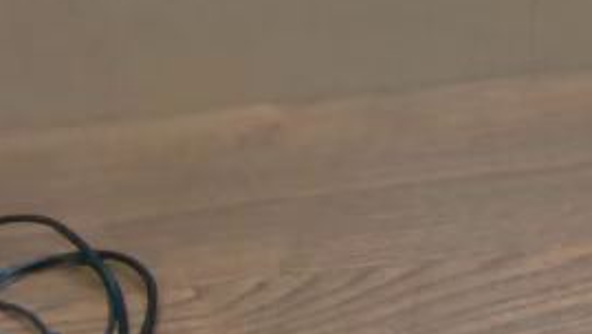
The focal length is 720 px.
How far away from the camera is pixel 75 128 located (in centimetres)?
63.2

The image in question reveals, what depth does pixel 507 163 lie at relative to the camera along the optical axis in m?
0.476

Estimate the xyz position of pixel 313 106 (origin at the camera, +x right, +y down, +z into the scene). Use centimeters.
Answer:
(1.7, -5.1, 61.1)

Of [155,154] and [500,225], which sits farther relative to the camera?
[155,154]

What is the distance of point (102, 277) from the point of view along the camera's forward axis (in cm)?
42.2

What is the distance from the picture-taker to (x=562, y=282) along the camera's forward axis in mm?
362

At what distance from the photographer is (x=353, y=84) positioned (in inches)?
23.85

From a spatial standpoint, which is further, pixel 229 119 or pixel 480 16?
pixel 229 119

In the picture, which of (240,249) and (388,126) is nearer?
(240,249)

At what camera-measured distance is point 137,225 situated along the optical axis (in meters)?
0.487

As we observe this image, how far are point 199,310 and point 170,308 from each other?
0.64 inches

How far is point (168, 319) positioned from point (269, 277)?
0.058 metres

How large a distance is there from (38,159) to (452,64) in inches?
13.35

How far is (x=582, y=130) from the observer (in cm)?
49.9

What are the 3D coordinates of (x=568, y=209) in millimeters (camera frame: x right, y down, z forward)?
(167, 26, 417)

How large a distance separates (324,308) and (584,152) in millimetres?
223

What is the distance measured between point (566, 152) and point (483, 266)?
142 mm

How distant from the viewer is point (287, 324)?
373 mm

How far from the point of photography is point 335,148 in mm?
537

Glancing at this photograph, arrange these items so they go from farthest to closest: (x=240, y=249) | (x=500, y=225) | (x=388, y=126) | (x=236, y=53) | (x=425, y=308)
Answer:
(x=236, y=53)
(x=388, y=126)
(x=240, y=249)
(x=500, y=225)
(x=425, y=308)

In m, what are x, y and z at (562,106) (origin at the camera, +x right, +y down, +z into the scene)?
(0.210, -0.048, 0.540)

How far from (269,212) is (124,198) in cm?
11.3

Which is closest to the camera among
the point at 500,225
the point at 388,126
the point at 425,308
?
the point at 425,308
